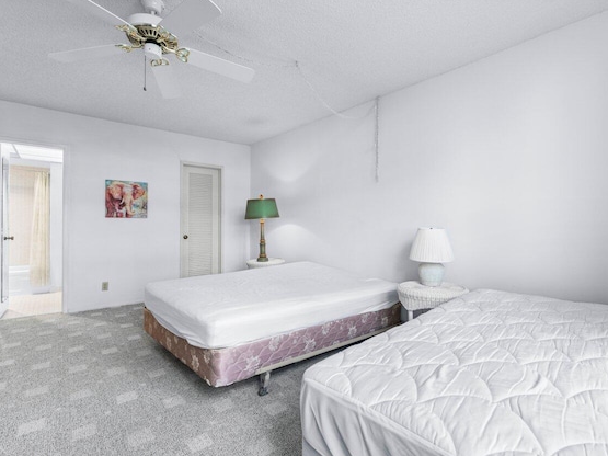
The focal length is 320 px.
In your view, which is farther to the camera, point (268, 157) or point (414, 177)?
point (268, 157)

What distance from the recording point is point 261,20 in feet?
6.85

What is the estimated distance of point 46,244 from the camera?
5677 mm

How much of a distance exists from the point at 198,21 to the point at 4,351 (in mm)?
3173

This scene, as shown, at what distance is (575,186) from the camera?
2098 millimetres

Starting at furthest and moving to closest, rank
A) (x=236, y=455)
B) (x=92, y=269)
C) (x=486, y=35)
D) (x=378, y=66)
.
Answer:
(x=92, y=269) → (x=378, y=66) → (x=486, y=35) → (x=236, y=455)

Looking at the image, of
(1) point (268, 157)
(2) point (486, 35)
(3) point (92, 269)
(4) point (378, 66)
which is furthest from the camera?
(1) point (268, 157)

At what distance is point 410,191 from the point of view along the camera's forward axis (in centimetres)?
309

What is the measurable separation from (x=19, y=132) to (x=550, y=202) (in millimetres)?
5219

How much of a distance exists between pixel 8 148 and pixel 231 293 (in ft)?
13.6

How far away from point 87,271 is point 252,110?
9.44 feet

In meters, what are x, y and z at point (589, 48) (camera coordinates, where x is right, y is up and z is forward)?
(1.88, 1.17, 2.04)

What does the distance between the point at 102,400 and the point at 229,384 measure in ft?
2.62

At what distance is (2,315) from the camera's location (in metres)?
3.90

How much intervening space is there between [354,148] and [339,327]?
208 centimetres

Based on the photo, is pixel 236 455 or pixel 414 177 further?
pixel 414 177

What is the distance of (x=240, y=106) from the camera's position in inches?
144

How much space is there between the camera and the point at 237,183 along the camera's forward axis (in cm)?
536

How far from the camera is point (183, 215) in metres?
4.87

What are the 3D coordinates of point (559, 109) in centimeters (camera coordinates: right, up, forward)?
(177, 82, 217)

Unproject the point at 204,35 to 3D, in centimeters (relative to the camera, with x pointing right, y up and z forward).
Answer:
(-70, 135, 227)

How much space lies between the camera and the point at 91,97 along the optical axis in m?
3.43

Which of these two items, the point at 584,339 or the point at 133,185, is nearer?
the point at 584,339
